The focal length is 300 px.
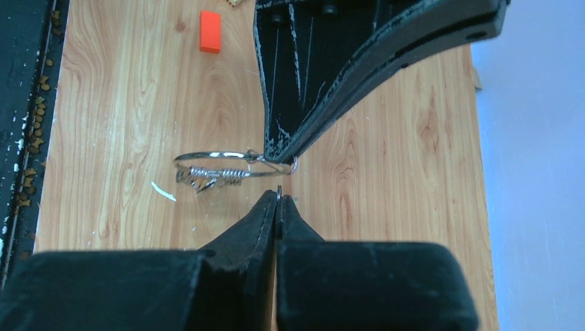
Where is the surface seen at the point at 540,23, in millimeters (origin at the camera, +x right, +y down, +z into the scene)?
(465, -260, 544)

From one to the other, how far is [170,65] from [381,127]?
332mm

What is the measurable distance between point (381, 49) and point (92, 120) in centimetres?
31.9

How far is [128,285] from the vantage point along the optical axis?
32 millimetres

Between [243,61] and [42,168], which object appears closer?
[42,168]

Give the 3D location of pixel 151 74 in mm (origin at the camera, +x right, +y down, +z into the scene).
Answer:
(-163, -106, 348)

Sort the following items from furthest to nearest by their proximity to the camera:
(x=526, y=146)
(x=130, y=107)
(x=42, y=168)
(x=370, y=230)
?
(x=526, y=146), (x=370, y=230), (x=130, y=107), (x=42, y=168)

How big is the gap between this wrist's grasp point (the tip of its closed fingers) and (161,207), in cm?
23.0

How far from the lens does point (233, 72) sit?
0.394 metres

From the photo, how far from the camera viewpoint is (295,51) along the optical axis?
0.137 metres

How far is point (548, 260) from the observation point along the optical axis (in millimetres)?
498

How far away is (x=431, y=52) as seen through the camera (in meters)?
0.130

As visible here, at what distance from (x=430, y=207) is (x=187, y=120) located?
421mm

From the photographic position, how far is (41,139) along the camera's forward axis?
0.295m

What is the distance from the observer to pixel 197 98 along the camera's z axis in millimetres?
368

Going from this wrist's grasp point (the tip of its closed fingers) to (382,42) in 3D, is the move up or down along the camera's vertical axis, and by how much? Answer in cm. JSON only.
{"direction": "up", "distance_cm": 6.4}

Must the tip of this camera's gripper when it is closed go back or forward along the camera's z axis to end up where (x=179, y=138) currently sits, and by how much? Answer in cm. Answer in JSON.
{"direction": "forward", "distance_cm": 20.2}

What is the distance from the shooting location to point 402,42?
0.375ft

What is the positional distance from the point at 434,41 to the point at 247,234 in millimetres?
106

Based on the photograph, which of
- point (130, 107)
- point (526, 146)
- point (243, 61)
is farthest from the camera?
point (526, 146)

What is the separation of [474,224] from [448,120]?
0.205 metres

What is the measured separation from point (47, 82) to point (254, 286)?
35.8 cm

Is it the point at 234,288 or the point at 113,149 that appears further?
the point at 113,149

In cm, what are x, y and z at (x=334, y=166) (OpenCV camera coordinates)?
(6.8, 0.4, 44.1)

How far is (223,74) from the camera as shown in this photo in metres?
0.387

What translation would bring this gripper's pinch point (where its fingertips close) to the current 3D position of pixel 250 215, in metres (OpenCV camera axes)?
(-0.009, 0.002, -0.036)

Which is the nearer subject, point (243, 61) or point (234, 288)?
point (234, 288)
